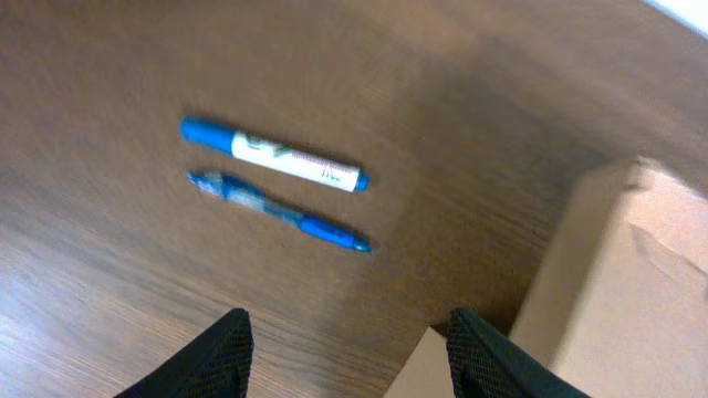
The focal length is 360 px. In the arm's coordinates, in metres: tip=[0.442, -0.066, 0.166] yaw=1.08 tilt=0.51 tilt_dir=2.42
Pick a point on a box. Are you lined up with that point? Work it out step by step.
Box: pixel (611, 326)
Spot straight below the gripper: (323, 252)
Error right in the image ~ 0.161 m
Error up in the image ~ -0.033 m
Image right, in the arm's axes = (cos(yaw), sin(yaw)) = (cos(1.08), sin(1.08)) = (0.471, 0.882)
Image up, in the arm's axes = (-sin(yaw), cos(yaw)) = (-0.882, 0.471)
Move = error right * image right + error up * image up = 0.161 * (0.471, 0.882) + (-0.033) * (-0.882, 0.471) = (0.105, 0.126) m
Goal = tip + move = (0.442, -0.066) + (0.105, 0.126) = (0.547, 0.060) m
Length of the move = sqrt(0.105**2 + 0.126**2) = 0.164 m
Lined up (within 0.02 m)? 0.164 >= 0.02, so no
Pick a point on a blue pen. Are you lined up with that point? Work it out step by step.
Blue pen: pixel (219, 184)
Spot straight below the gripper: (323, 252)
Error right in the image ~ -0.077 m
Error up in the image ~ 0.052 m
Image right, in the arm's axes = (cos(yaw), sin(yaw)) = (cos(1.08), sin(1.08)) = (0.471, 0.882)
Image up, in the arm's axes = (-sin(yaw), cos(yaw)) = (-0.882, 0.471)
Move = error right * image right + error up * image up = -0.077 * (0.471, 0.882) + 0.052 * (-0.882, 0.471) = (-0.082, -0.043) m
Goal = tip + move = (0.442, -0.066) + (-0.082, -0.043) = (0.360, -0.109) m
Length of the move = sqrt((-0.082)**2 + (-0.043)**2) = 0.093 m
Lined up (within 0.02 m)? 0.093 >= 0.02, so no
